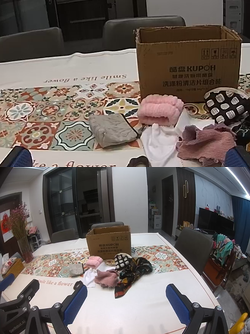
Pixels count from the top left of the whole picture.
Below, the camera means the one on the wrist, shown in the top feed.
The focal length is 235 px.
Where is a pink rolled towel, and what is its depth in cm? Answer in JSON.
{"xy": [160, 109], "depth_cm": 45.3}
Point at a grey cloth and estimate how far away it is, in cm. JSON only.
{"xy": [112, 129], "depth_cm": 45.4}
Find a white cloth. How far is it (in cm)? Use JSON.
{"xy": [160, 149], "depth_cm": 40.3}
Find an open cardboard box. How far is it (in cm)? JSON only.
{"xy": [188, 60], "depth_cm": 48.6}
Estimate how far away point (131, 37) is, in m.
1.01
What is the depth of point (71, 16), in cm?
365.4
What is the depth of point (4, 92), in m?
0.69
